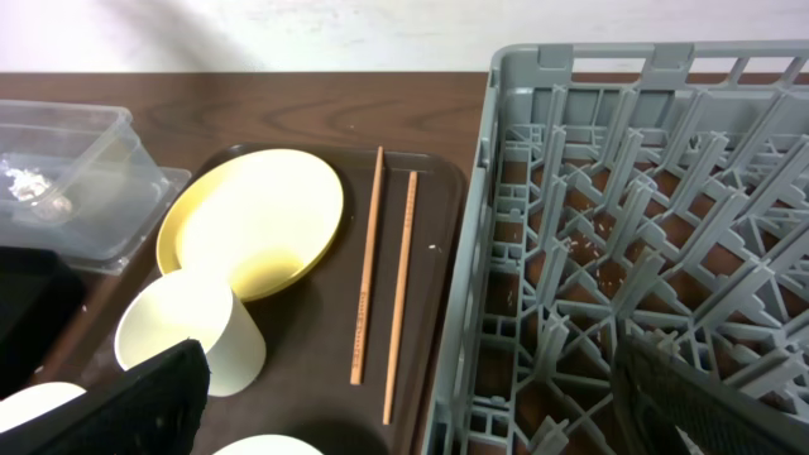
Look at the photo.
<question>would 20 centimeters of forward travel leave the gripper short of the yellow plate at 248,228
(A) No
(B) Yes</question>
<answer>B</answer>
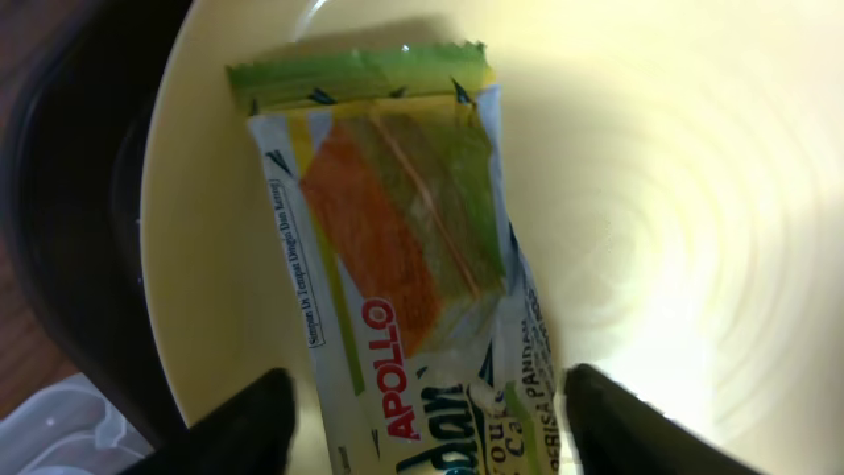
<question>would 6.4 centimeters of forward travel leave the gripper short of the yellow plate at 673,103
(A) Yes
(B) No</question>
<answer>B</answer>
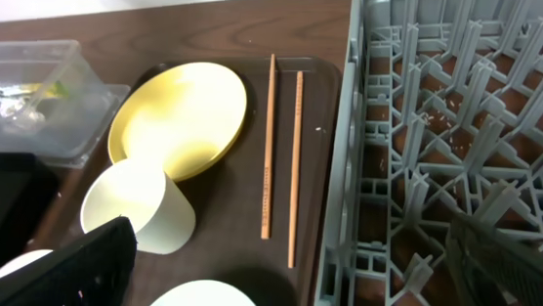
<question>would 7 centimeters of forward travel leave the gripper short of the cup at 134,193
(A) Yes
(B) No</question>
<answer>A</answer>
